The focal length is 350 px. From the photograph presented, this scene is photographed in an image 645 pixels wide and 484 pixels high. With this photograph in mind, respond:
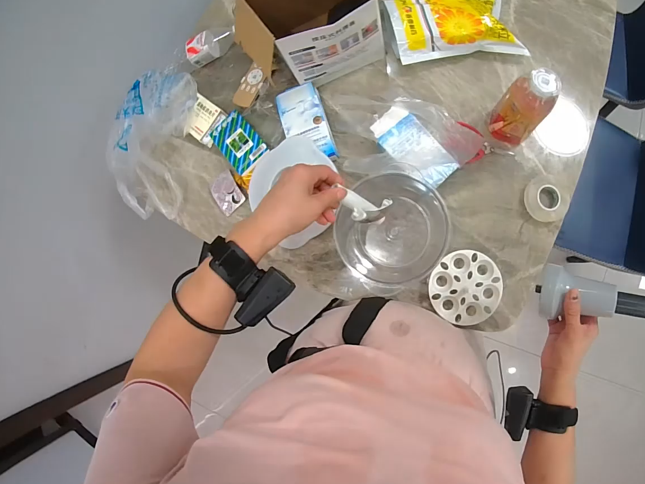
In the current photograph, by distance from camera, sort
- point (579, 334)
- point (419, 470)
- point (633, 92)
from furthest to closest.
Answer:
point (633, 92) > point (579, 334) > point (419, 470)

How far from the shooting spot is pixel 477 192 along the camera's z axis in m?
0.522

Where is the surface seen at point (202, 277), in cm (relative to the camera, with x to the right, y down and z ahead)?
(-12.4, 3.3, 34.1)

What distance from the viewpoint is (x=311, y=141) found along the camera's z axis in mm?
547

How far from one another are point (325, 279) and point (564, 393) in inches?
15.85

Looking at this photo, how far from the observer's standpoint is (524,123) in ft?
1.352

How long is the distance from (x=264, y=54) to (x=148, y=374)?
448mm

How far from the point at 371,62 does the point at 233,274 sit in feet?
1.455

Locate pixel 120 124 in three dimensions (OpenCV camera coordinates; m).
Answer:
(-0.371, -0.218, 0.524)

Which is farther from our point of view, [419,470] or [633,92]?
[633,92]

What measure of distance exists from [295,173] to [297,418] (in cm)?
24.4

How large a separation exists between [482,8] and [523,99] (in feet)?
0.812

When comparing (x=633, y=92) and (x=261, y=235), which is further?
(x=633, y=92)

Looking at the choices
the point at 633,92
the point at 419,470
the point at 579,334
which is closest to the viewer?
the point at 419,470

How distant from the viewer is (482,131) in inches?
20.55

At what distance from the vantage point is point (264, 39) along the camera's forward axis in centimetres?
44.2

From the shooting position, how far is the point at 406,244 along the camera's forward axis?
55.3 centimetres

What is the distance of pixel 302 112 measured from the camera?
55.6 cm

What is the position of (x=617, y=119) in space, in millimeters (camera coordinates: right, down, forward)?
(1274, -626, 1078)

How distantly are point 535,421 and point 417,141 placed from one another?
43.9cm

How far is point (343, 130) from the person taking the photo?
1.863 ft

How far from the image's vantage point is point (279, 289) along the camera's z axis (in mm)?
358
